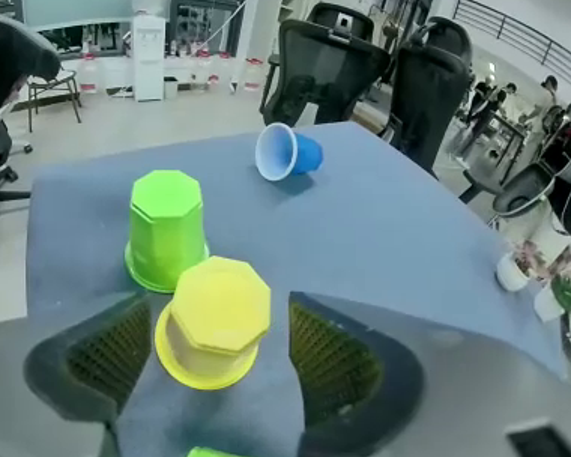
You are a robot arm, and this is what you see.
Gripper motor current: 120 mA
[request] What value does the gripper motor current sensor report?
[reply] 120 mA
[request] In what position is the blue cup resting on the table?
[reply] Lying on its side
[request] Estimate the true distance between the point at column 364, row 104 and the upturned yellow cup at column 214, row 322. Roughly is fine.
[reply] 3.84 m
[request] Any idea how far the point at column 166, row 229 is from the point at column 226, row 0? Roughly is fine.
[reply] 3.40 m
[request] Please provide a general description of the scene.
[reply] A gripper is positioned over a table on which there are brightly coloured cups, with a yellow one between its jaws and green and blue ones nearby. Black office chairs stand around the table, and potted plants are visible at the right. A bright indoor room with people and further furniture extends into the background.
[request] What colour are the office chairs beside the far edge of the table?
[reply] Black
[request] What's the depth to the point at column 172, row 193? Roughly is fine.
[reply] 0.13 m
